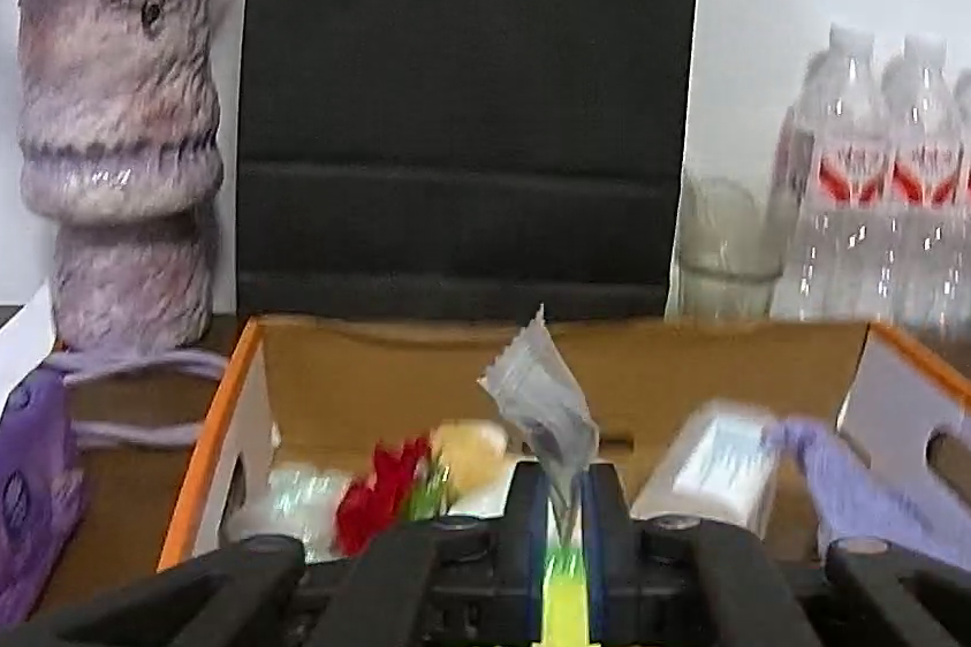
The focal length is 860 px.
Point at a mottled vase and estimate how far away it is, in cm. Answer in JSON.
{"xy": [120, 103], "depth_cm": 42.2}
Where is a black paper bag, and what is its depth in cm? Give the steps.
Location: (465, 30)
Opposite edges: (241, 61), (686, 88)
Size in the image = sqrt((686 - 241)^2 + (88 - 61)^2) = 446 px
Real size: about 24.3 cm
Distance = focal length * real size / size in the image = 860 * 24.3 / 446 = 46.9 cm
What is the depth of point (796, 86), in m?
0.594
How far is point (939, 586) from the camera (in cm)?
8.2
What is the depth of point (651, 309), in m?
0.504
